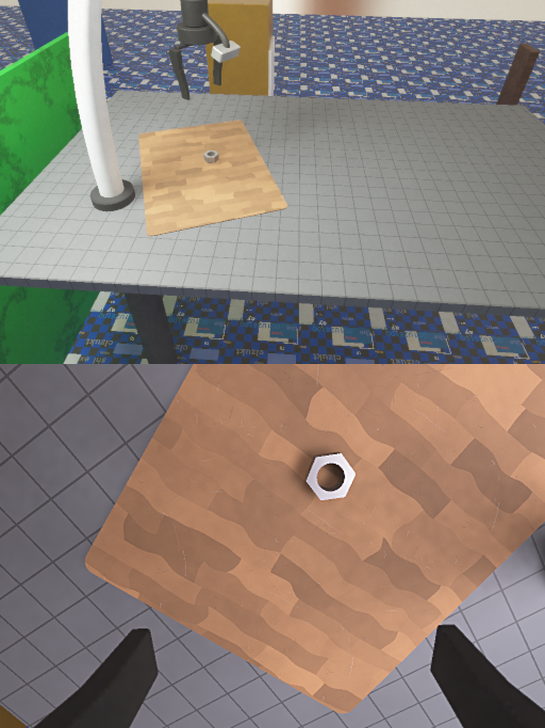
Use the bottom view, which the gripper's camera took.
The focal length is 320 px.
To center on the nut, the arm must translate right.
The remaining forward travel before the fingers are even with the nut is 15 cm.
